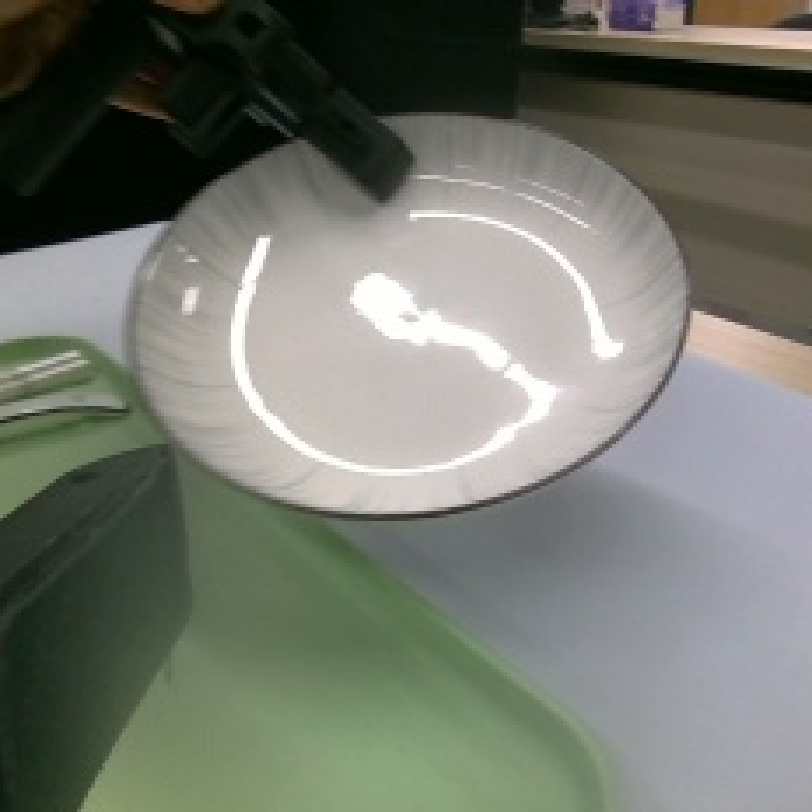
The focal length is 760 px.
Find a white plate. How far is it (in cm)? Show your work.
Pixel: (400, 351)
Edge pixels: (143, 385), (676, 251)
Apparent size = sqrt((676 - 143)^2 + (385 - 251)^2) = 550 px
Actual size ≈ 18.4 cm
Depth = focal length * actual size / apparent size = 760 * 18.4 / 550 = 25.4 cm
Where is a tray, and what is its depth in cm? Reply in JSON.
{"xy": [334, 722], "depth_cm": 20.3}
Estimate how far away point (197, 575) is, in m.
0.252
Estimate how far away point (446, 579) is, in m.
0.257
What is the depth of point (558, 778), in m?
0.189
